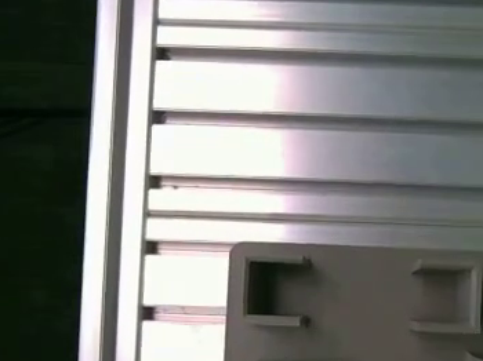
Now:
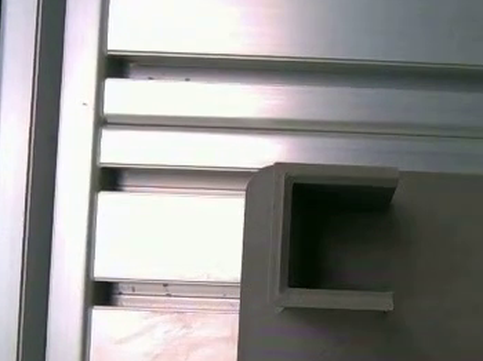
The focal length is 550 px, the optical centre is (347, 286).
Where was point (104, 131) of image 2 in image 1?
[148, 220]
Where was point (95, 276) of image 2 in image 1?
[144, 303]
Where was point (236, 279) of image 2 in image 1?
[223, 305]
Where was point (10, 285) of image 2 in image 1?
[95, 309]
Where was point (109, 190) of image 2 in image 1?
[151, 254]
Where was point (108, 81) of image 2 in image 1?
[150, 191]
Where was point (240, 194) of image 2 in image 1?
[226, 255]
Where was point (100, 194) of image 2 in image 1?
[146, 256]
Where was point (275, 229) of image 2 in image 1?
[240, 285]
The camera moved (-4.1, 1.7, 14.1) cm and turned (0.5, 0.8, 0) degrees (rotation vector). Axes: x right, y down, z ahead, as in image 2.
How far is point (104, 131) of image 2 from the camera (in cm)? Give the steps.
Same point in image 1: (148, 220)
Lens distortion: small
With the camera's turn undone = (148, 220) rotated by (-0.5, -0.8, 0) degrees = (139, 225)
Shift in y = 225 - 131 = 94 px
Pixels from centre = 225 - 286 = -61 px
Depth = (focal length * move down - pixels from centre * move ahead) / shift = (550 * 1.7 - (-61) * 14.1) / 94 = (935 - (-860.1)) / 94 = 1795.1 / 94 = 19.1 cm
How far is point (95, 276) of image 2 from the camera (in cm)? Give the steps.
Same point in image 1: (144, 303)
Lens distortion: small
With the camera's turn undone = (144, 303) rotated by (-0.5, -0.8, 0) degrees = (135, 308)
Shift in x = 135 - 95 = 40 px
Pixels from centre = 135 - 347 = -212 px
Depth = (focal length * move right - pixels from centre * move ahead) / shift = (550 * (-4.1) - (-212) * 14.1) / 40 = (-2255 - (-2989.2)) / 40 = 734.2 / 40 = 18.4 cm
